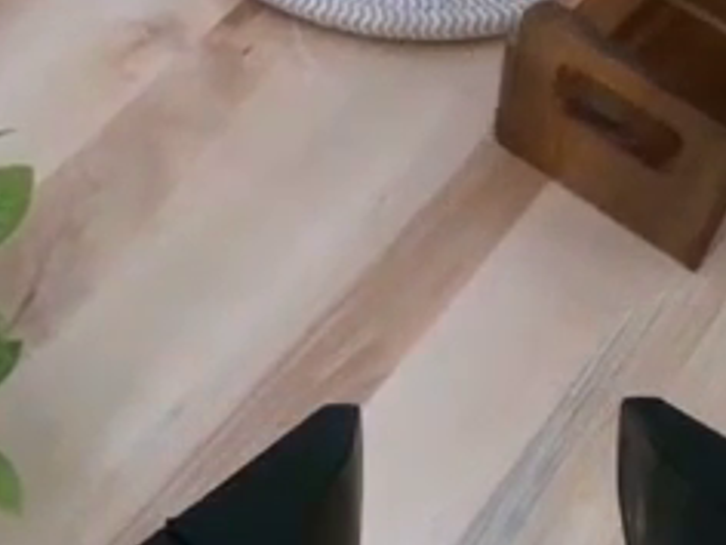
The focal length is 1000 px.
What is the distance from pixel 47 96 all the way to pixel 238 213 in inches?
3.29

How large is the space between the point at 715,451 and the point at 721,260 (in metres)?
0.23

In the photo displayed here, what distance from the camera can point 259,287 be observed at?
1.004 feet

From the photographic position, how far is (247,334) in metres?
0.30

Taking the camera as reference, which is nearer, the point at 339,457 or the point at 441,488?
the point at 339,457

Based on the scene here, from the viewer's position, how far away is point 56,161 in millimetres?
331

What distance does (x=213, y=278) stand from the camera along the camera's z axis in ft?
1.01

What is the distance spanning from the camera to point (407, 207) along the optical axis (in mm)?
317

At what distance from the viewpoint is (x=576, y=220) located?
31.2 centimetres

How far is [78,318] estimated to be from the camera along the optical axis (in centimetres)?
30.3

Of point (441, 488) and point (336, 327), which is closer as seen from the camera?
point (441, 488)

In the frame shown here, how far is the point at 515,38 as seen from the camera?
28.8 centimetres

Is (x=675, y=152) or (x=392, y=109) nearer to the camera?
(x=675, y=152)

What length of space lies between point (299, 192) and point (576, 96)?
93 millimetres

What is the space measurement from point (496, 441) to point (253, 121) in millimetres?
135

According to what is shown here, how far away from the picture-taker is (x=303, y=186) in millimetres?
323

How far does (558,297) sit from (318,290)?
0.238 ft

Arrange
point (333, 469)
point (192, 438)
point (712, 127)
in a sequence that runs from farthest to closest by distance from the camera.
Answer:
point (192, 438) > point (712, 127) > point (333, 469)

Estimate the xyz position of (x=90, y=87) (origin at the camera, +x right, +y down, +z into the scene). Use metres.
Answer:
(-0.093, -0.063, 0.345)

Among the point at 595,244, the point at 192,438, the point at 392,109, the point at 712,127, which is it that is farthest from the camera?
the point at 392,109

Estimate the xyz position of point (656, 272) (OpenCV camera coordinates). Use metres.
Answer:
(0.090, 0.000, 0.302)

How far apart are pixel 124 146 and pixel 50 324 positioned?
67mm

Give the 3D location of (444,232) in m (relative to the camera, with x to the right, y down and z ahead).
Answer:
(0.026, -0.012, 0.312)
